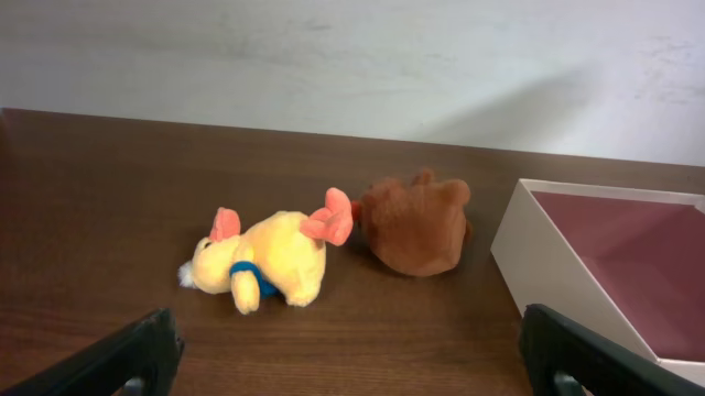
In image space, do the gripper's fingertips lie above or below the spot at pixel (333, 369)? The gripper's fingertips appear above the spot at pixel (333, 369) in the photo.
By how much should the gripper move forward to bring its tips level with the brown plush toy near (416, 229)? 21.0 cm or so.
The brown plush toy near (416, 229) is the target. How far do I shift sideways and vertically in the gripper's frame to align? You'd move 5.7 cm to the right and 9.6 cm down.
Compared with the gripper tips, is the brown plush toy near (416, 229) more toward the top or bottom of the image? The brown plush toy near (416, 229) is closer to the top edge than the gripper tips.
